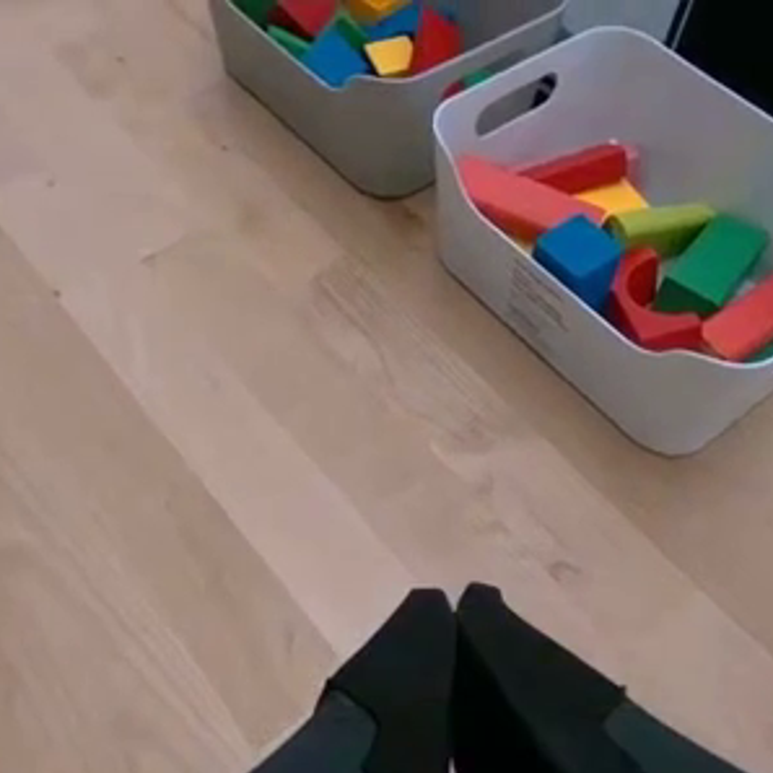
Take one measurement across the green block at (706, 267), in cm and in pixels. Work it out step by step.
Physical size: about 3.1 cm
Endpoints: (685, 253), (738, 290)
Size in the image = sqrt((738 - 685)^2 + (290 - 253)^2) = 65 px
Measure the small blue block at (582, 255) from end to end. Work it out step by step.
Physical size: about 3.6 cm
Endpoints: (551, 228), (611, 281)
Size in the image = sqrt((611 - 551)^2 + (281 - 228)^2) = 80 px
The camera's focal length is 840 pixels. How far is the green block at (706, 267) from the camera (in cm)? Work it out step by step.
Distance = focal length * physical size / size in the image = 840 * 3.1 / 65 = 40.1 cm
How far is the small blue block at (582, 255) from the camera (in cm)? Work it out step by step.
Distance = focal length * physical size / size in the image = 840 * 3.6 / 80 = 37.8 cm
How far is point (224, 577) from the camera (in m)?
0.362
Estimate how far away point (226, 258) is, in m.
0.458
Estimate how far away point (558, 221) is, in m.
0.405
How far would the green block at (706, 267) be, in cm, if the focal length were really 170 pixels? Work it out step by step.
Distance = focal length * physical size / size in the image = 170 * 3.1 / 65 = 8.1 cm
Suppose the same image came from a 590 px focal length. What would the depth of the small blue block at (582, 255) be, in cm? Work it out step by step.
Distance = focal length * physical size / size in the image = 590 * 3.6 / 80 = 26.6 cm
